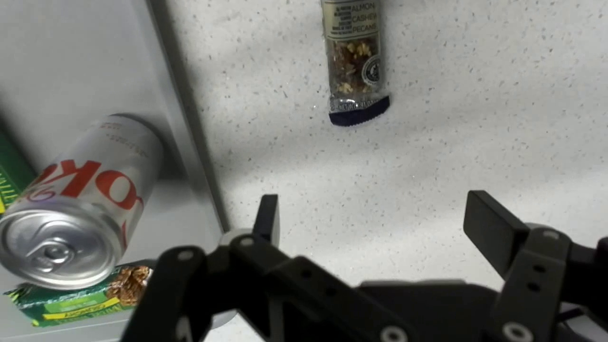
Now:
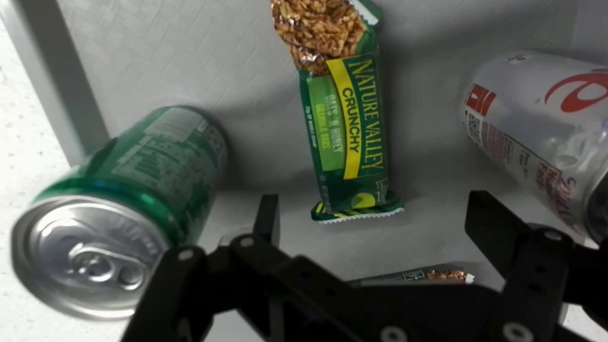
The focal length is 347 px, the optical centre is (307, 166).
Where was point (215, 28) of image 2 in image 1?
out of view
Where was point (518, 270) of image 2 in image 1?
on the gripper
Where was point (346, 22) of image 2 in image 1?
out of view
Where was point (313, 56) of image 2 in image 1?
out of view
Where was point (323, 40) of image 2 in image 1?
out of view
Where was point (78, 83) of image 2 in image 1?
out of view
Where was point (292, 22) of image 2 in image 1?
out of view
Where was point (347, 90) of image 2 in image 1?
out of view
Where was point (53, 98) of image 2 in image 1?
out of view
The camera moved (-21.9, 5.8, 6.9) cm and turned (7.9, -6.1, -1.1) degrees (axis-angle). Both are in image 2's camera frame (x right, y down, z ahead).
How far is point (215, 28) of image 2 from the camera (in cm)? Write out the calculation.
Same point in image 1: out of view, so can't triangulate
Depth ≈ 18.4 cm
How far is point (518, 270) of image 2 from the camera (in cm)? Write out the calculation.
Same point in image 1: it moves with the camera, so can't triangulate
Depth ≈ 8.8 cm
